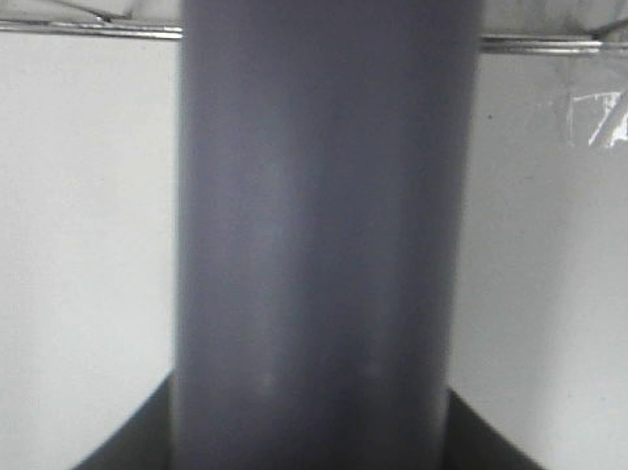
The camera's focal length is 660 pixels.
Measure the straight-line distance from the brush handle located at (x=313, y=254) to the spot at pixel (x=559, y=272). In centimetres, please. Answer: I get 12.0 cm.
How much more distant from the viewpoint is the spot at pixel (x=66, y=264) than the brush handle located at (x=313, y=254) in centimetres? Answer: The spot at pixel (x=66, y=264) sits 12.0 cm further back.
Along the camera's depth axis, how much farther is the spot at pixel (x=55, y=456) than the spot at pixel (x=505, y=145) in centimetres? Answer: About 4.3 cm further away.
